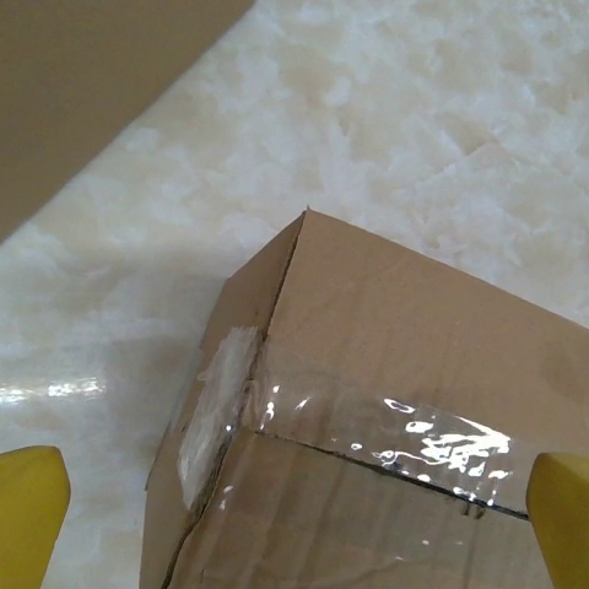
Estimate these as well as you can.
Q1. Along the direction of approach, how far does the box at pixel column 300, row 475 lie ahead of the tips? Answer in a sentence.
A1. Moving straight along its axis, the tool tip reaches the level of the box at pixel column 300, row 475 after 30 millimetres.

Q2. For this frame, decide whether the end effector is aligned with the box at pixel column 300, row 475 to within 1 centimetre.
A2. Nope

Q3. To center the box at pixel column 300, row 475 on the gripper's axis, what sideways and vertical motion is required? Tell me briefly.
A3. The gripper should go 1 millimetre right and 31 millimetres down.

